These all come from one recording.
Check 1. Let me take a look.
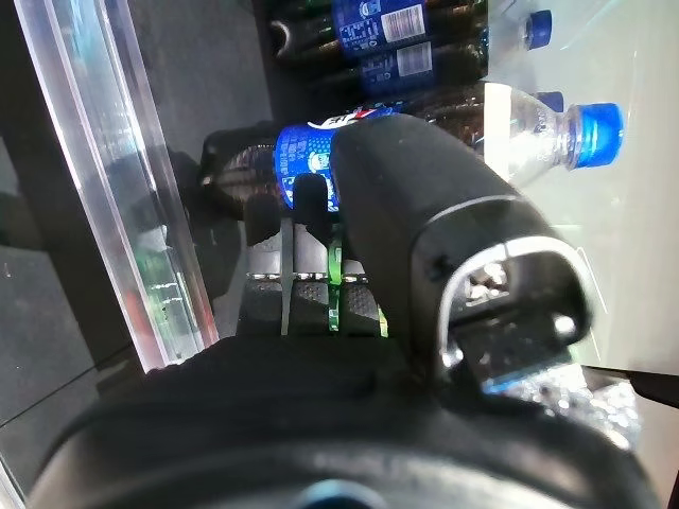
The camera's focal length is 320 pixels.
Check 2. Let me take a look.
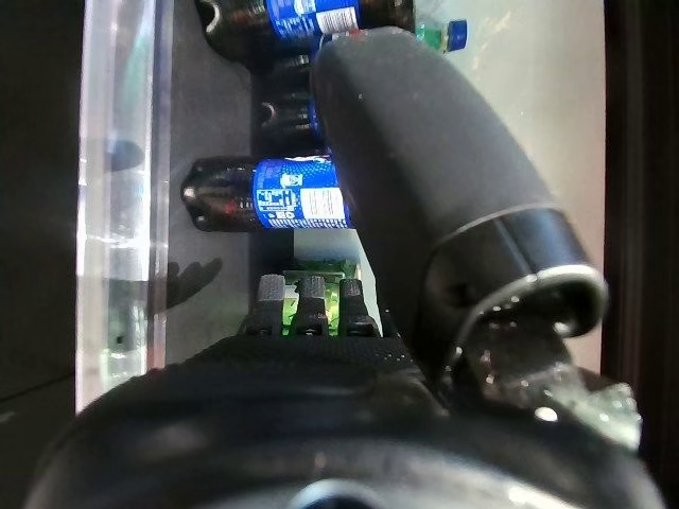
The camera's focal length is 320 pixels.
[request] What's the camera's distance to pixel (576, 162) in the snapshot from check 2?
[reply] 417 mm
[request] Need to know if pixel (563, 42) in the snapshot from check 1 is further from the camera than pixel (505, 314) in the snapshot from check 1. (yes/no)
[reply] yes
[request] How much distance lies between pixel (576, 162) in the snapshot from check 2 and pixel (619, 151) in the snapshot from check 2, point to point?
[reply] 55 mm
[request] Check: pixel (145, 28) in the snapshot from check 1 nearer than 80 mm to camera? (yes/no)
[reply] no
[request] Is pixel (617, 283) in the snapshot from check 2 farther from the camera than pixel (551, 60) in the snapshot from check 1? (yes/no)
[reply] yes
